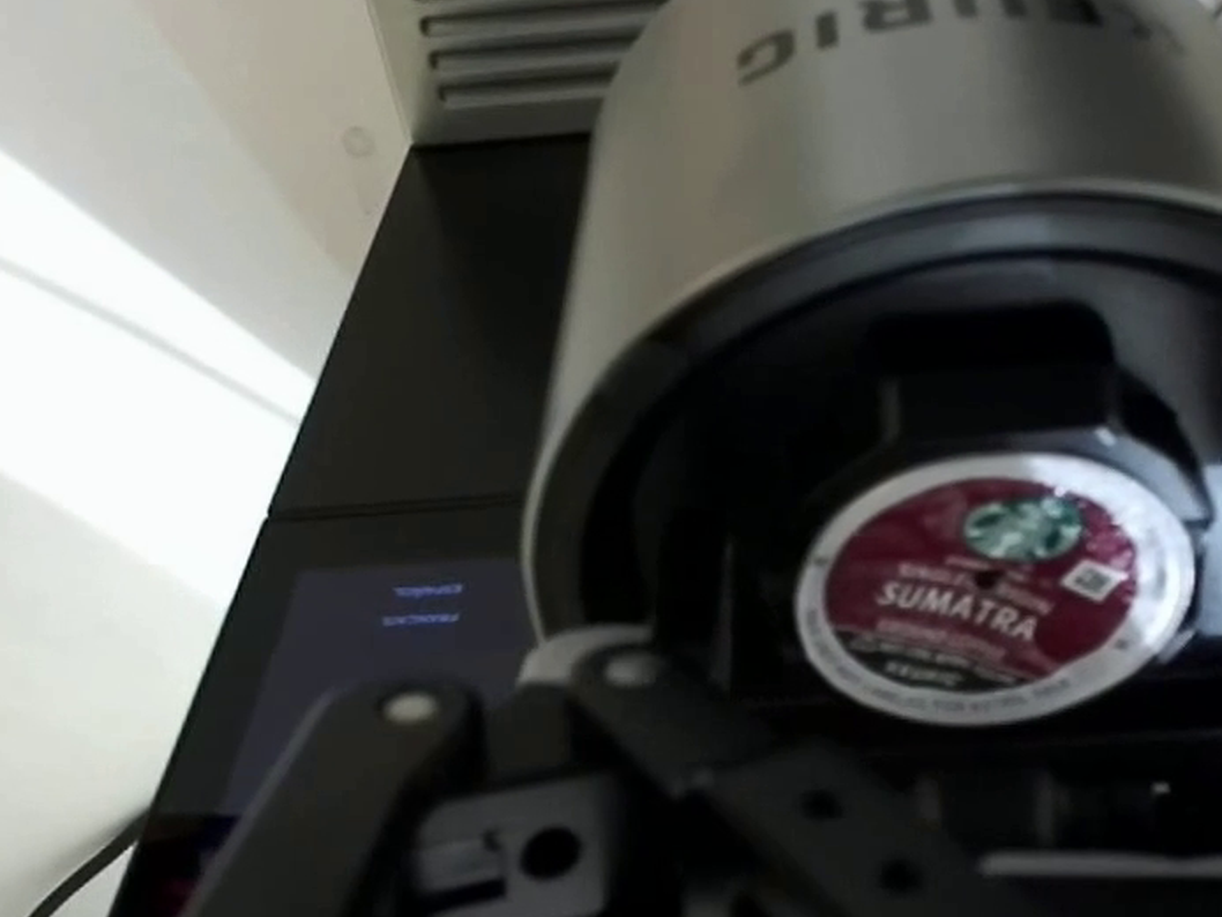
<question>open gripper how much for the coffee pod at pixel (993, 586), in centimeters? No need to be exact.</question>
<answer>Around 5 cm, I'd say.</answer>
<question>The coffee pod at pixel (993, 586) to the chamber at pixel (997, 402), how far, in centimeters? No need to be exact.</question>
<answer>Close to 3 cm.</answer>
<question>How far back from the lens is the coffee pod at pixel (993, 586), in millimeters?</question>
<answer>The coffee pod at pixel (993, 586) sits about 168 mm away.</answer>
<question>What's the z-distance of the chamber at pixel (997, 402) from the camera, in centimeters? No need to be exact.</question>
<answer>I'd say 15 cm.</answer>
